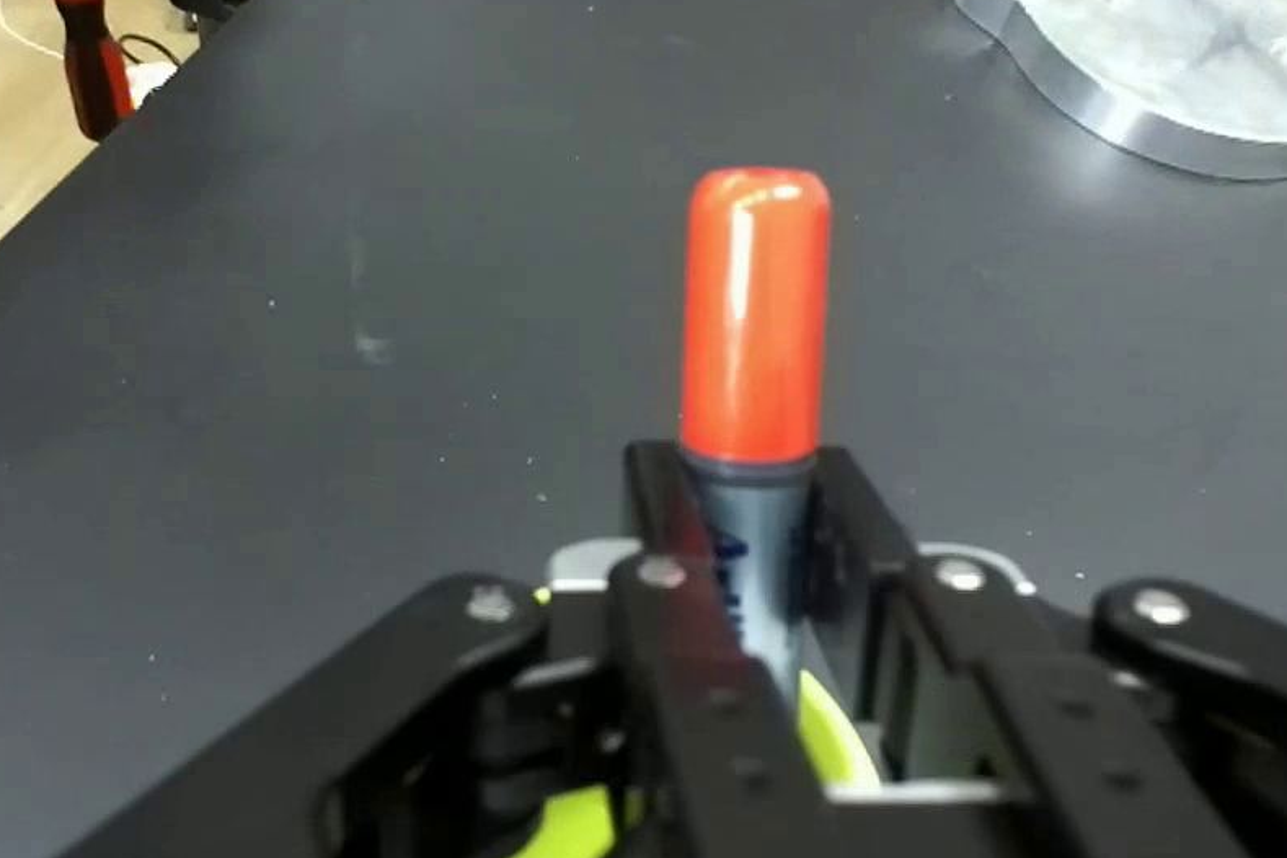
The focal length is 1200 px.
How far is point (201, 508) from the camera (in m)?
0.318
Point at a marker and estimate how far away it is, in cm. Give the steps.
Position in the image: (754, 423)
Opposite edges: (680, 429), (817, 436)
Size in the image = sqrt((817 - 680)**2 + (436 - 429)**2) = 137 px
Real size ~ 1.8 cm
Distance from the camera = focal length * real size / size in the image = 1200 * 1.8 / 137 = 15.8 cm
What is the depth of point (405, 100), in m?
0.434
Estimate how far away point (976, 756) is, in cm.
10.4
